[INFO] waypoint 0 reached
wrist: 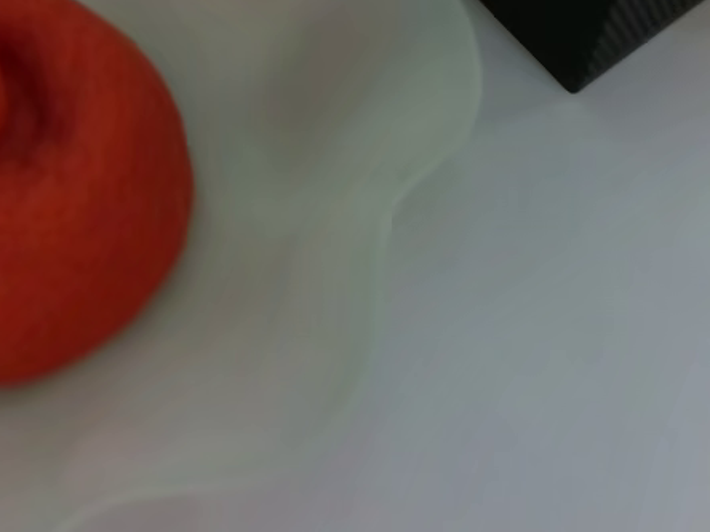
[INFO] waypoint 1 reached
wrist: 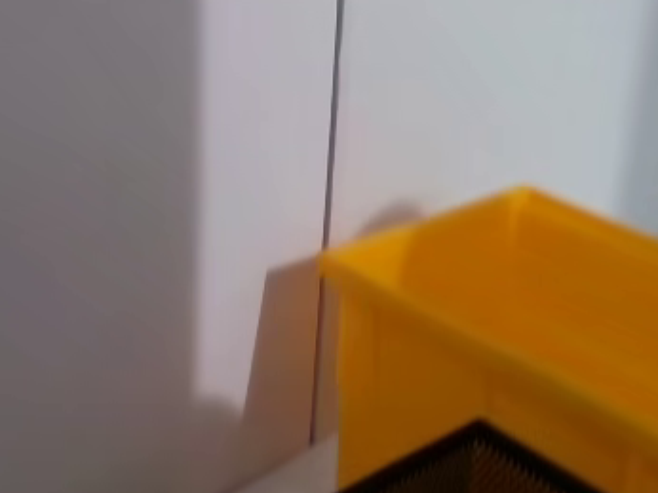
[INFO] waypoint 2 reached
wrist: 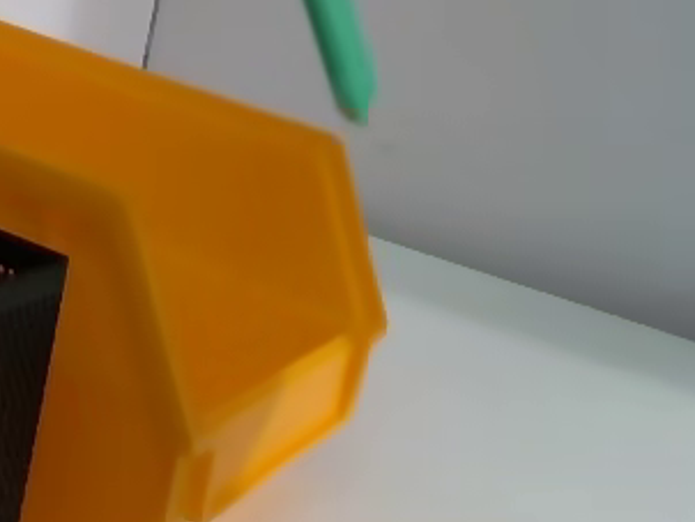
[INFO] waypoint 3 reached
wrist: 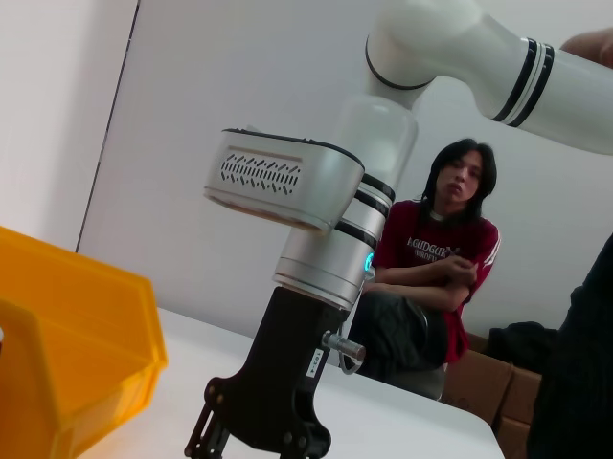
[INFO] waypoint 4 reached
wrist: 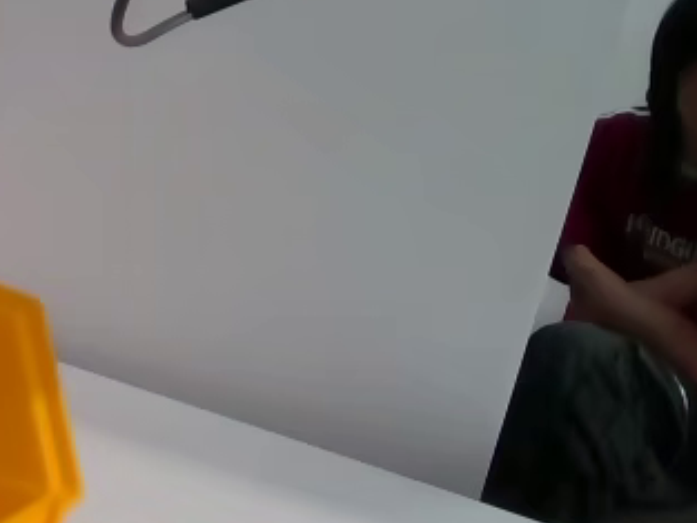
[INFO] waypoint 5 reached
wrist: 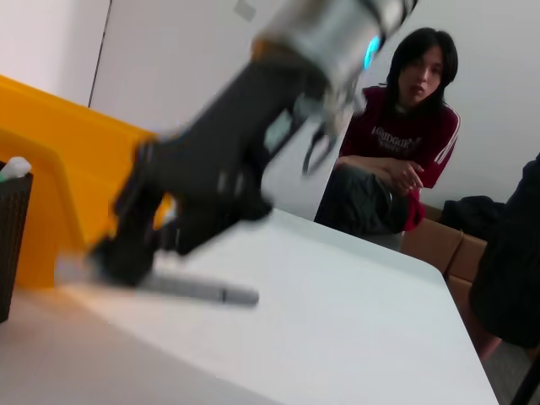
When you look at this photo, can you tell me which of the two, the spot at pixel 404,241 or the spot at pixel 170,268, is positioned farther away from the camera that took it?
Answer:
spot at pixel 404,241
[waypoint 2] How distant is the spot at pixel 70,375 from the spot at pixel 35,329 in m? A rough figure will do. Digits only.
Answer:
0.05
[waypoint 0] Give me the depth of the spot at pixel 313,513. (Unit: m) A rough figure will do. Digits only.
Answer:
0.22
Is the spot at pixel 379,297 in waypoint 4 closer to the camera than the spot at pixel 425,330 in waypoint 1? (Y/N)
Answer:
N.
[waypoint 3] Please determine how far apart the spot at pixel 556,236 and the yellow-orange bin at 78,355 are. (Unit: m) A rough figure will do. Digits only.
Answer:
2.66
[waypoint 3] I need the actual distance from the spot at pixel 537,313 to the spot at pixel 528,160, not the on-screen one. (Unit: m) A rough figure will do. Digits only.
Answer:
0.73
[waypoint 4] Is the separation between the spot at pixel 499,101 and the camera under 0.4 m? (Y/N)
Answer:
N.
